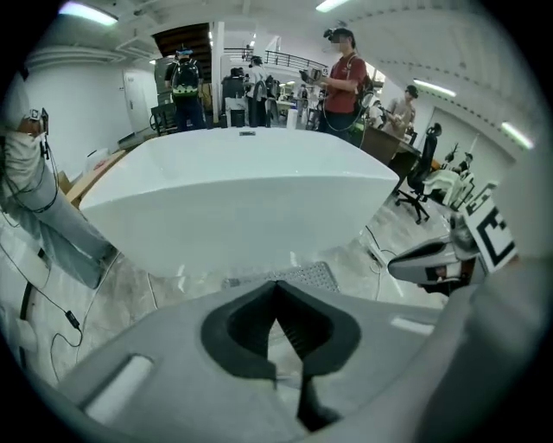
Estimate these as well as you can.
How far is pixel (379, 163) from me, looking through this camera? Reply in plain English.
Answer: From where the picture was taken, pixel (379, 163) is about 61 cm away.
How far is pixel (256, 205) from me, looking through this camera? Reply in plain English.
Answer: From where the picture was taken, pixel (256, 205) is about 42 cm away.
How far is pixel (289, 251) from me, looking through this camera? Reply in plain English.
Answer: From where the picture was taken, pixel (289, 251) is about 69 cm away.
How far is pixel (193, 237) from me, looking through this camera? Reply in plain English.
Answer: From where the picture was taken, pixel (193, 237) is about 45 cm away.
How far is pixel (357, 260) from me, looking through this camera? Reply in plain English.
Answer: From where the picture was taken, pixel (357, 260) is about 81 cm away.
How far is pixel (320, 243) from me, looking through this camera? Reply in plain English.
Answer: From where the picture was taken, pixel (320, 243) is about 73 cm away.
